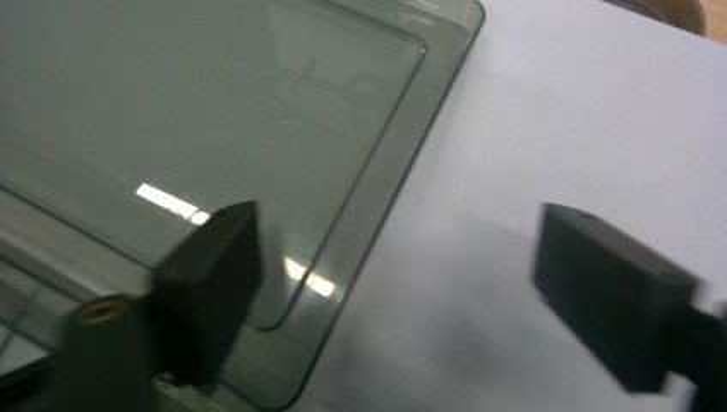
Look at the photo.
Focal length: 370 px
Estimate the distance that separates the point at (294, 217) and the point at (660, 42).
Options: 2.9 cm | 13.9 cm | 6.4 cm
13.9 cm

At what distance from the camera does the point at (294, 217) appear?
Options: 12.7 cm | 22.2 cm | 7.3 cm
12.7 cm

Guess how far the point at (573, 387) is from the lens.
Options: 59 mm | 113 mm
113 mm

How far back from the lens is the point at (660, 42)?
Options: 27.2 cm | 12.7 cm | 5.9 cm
12.7 cm

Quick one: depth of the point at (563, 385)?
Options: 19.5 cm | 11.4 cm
11.4 cm

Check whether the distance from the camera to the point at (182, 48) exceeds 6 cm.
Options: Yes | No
Yes

